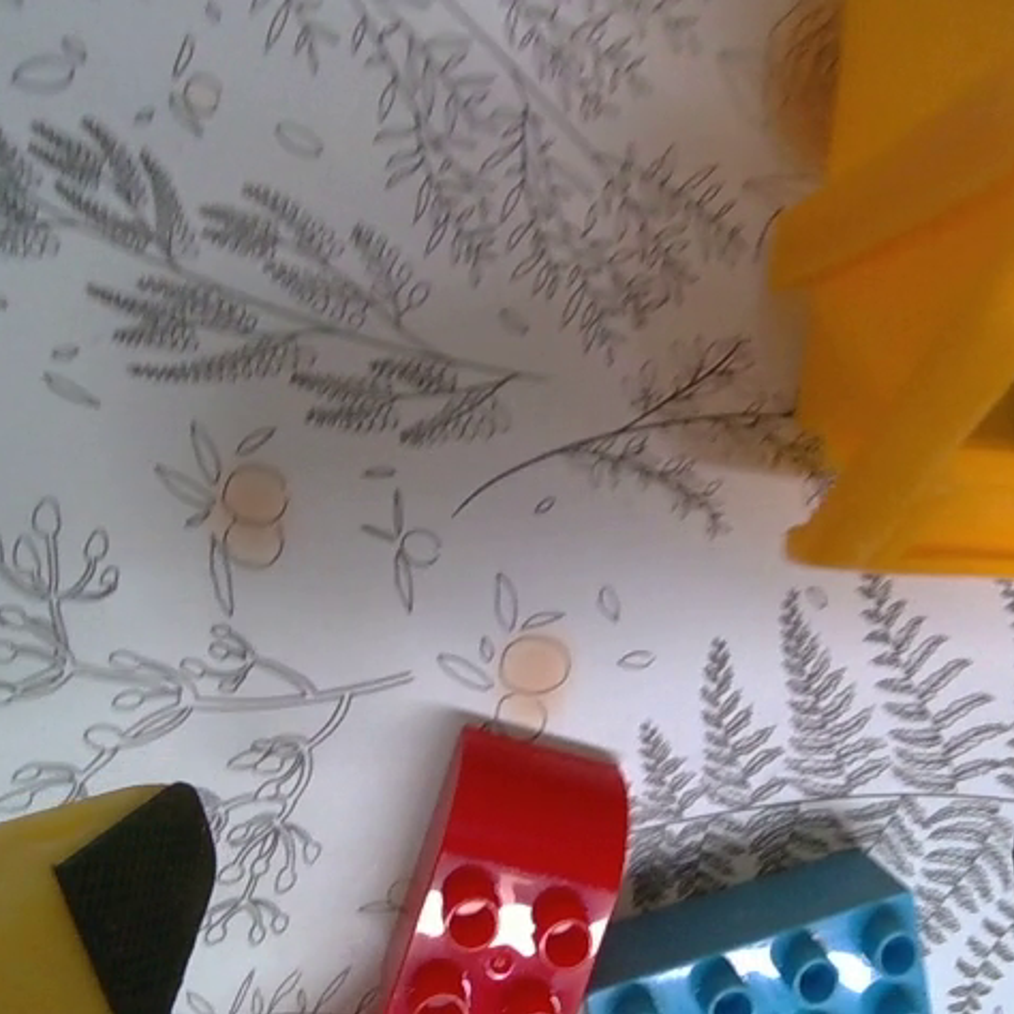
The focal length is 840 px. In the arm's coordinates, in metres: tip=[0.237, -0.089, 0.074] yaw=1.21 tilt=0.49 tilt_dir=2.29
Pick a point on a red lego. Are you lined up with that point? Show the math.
Red lego: pixel (512, 878)
Going straight down, the gripper lands at: (524, 693)
Offset right in the image ≈ -0.005 m
Offset up in the image ≈ -0.026 m
Image right, in the arm's axes = (cos(yaw), sin(yaw)) = (cos(1.21), sin(1.21)) = (0.353, 0.936)
Image up, in the arm's axes = (-sin(yaw), cos(yaw)) = (-0.936, 0.353)
Move = offset right * image right + offset up * image up = -0.005 * (0.353, 0.936) + (-0.026) * (-0.936, 0.353) = (0.023, -0.014) m
Target = tip + move = (0.237, -0.089) + (0.023, -0.014) = (0.260, -0.103) m
Length of the move = sqrt(0.023^2 + (-0.014)^2) = 0.027 m
Lined up (within 0.02 m)? 0.027 >= 0.02, so no
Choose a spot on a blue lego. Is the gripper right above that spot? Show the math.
Blue lego: pixel (760, 950)
Going straight down, the gripper lands at: (524, 693)
Offset right in the image ≈ 0.039 m
Offset up in the image ≈ -0.046 m
Image right, in the arm's axes = (cos(yaw), sin(yaw)) = (cos(1.21), sin(1.21)) = (0.353, 0.936)
Image up, in the arm's axes = (-sin(yaw), cos(yaw)) = (-0.936, 0.353)
Move = offset right * image right + offset up * image up = 0.039 * (0.353, 0.936) + (-0.046) * (-0.936, 0.353) = (0.057, 0.020) m
Target = tip + move = (0.237, -0.089) + (0.057, 0.020) = (0.294, -0.069) m
Length of the move = sqrt(0.057^2 + 0.020^2) = 0.060 m
Lined up (within 0.02 m)? 0.060 >= 0.02, so no
